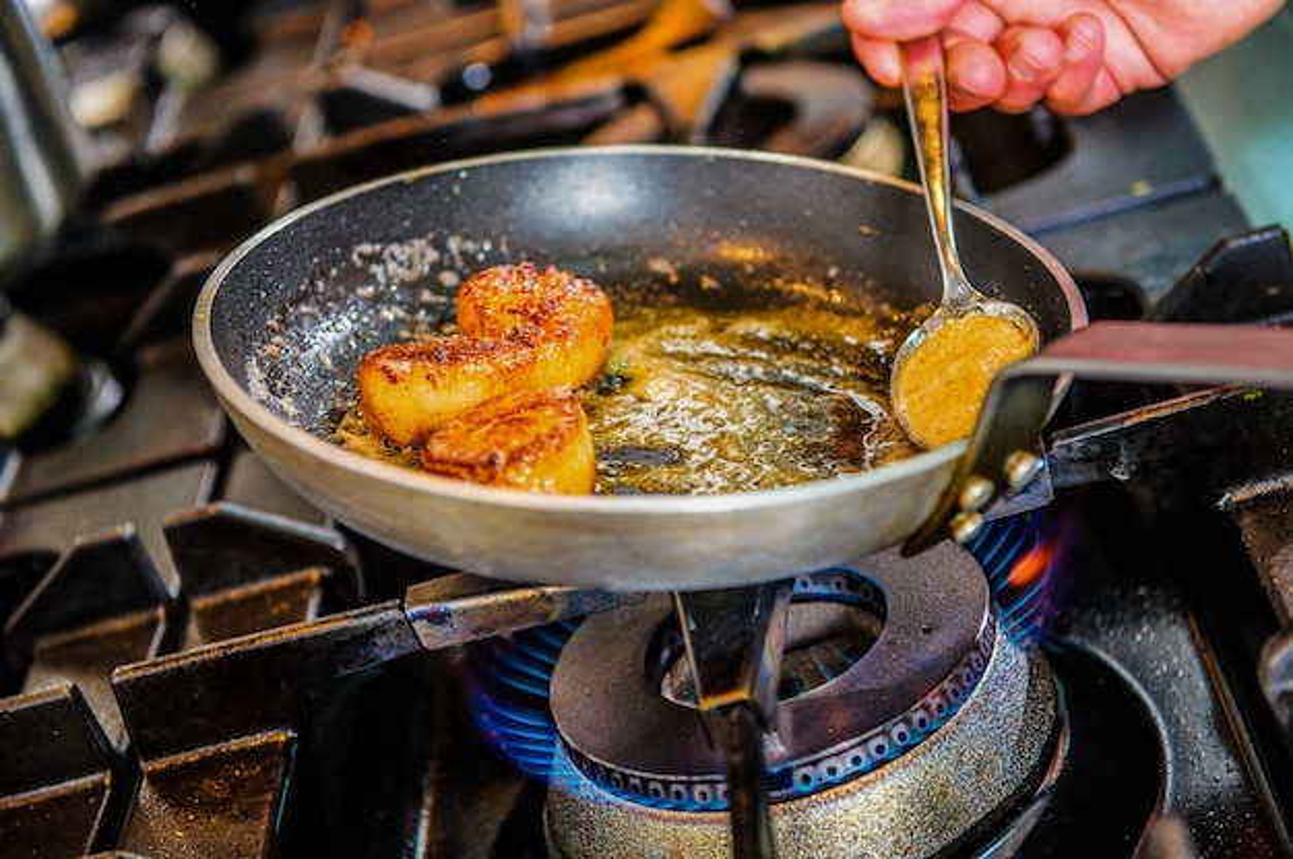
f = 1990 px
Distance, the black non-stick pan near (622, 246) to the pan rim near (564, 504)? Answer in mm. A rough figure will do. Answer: 253 millimetres
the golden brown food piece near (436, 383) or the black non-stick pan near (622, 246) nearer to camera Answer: The golden brown food piece
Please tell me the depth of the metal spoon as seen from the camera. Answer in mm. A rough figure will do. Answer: 623 millimetres
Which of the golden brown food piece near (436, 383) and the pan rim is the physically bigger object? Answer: The pan rim
